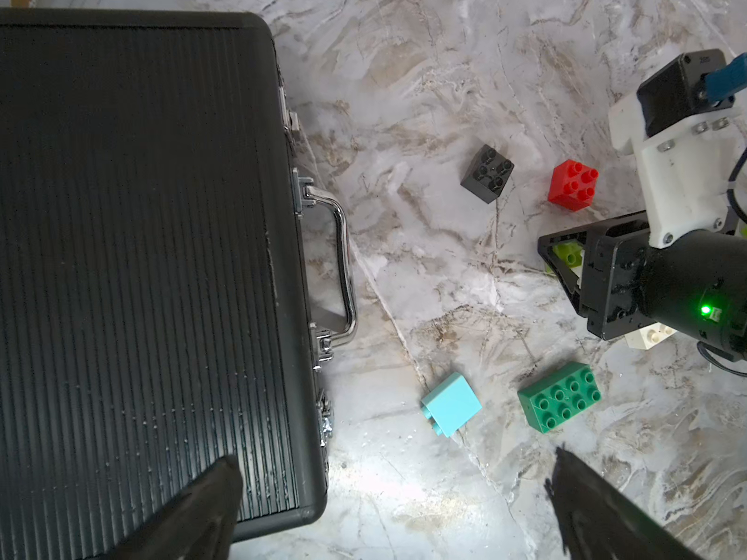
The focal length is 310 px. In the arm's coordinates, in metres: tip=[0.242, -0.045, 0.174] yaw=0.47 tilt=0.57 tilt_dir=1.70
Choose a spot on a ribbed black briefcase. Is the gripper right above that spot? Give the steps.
Ribbed black briefcase: pixel (113, 242)
Going straight down, the gripper lands at: (352, 372)
Error right in the picture ≈ -0.137 m
Error up in the picture ≈ 0.081 m
Picture right, in the arm's axes = (cos(yaw), sin(yaw)) = (cos(0.47), sin(0.47)) = (0.892, 0.453)
Picture up, in the arm's axes = (-sin(yaw), cos(yaw)) = (-0.453, 0.892)
Move = error right × picture right + error up × picture up = -0.137 × (0.892, 0.453) + 0.081 × (-0.453, 0.892) = (-0.159, 0.010) m
Goal = tip + move = (0.242, -0.045) + (-0.159, 0.010) = (0.083, -0.035) m
Distance to move = √((-0.159)² + 0.010²) = 0.159 m
Lined up (within 0.02 m)? 0.159 ≥ 0.02, so no
